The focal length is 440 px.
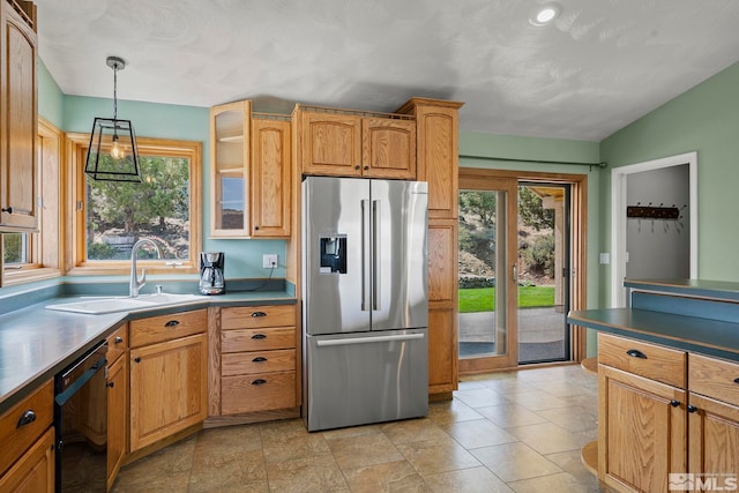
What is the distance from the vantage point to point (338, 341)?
304 cm

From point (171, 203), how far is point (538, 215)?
360 centimetres

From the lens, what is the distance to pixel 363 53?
2.99 meters

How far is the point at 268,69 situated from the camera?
310 cm

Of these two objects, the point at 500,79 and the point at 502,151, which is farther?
the point at 502,151

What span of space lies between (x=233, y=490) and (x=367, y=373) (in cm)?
114

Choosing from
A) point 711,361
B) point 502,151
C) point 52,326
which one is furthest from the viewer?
point 502,151

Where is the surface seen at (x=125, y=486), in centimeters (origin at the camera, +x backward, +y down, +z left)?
(-234, 128, 130)

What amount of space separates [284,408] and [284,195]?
1575mm

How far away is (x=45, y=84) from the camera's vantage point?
113 inches

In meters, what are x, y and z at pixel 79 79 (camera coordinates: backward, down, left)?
(-3.04, -1.16, 2.02)

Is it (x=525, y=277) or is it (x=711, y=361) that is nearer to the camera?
(x=711, y=361)

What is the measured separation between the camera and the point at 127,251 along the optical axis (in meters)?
3.46

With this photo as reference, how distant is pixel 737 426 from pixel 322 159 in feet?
8.78

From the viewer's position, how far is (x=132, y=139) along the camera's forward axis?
112 inches

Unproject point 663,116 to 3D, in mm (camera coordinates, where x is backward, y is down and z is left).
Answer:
(-4000, -1190, -2679)

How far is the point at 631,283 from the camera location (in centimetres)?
249

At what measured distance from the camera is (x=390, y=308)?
124 inches

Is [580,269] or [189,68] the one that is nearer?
[189,68]

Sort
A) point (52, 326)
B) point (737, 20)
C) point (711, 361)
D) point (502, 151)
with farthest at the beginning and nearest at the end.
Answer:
1. point (502, 151)
2. point (737, 20)
3. point (52, 326)
4. point (711, 361)

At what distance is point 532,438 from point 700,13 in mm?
2993

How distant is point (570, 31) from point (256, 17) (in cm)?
205

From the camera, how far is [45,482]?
4.73ft
